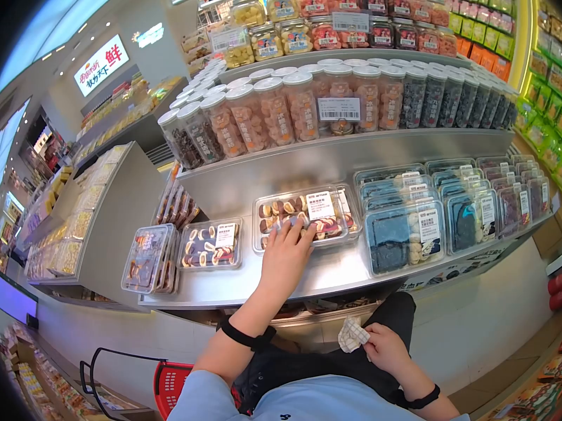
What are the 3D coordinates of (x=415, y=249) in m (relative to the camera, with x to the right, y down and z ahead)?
(0.309, 0.089, 0.427)

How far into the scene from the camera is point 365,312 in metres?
0.91

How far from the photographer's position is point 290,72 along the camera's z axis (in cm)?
39.0

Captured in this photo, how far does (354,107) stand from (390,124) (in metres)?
0.10

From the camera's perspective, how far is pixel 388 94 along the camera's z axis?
1.199ft

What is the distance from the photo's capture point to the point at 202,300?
1.771 ft

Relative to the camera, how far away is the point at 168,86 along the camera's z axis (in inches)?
79.76

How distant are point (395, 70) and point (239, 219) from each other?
1.795 ft

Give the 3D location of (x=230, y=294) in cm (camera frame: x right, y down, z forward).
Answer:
(-13.6, 22.1, 53.4)

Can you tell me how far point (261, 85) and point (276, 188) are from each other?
0.30 meters

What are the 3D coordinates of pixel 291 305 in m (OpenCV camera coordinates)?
(0.045, 0.449, 0.959)

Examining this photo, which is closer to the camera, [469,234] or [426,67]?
[426,67]

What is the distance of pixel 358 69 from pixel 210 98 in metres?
0.31

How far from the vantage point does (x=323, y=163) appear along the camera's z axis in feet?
1.89

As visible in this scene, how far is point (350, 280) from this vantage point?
23.20 inches

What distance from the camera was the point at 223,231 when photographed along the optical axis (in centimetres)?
59.4

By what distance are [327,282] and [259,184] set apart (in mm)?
351

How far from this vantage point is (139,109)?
1.74m

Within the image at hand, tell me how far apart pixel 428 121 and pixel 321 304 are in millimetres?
778
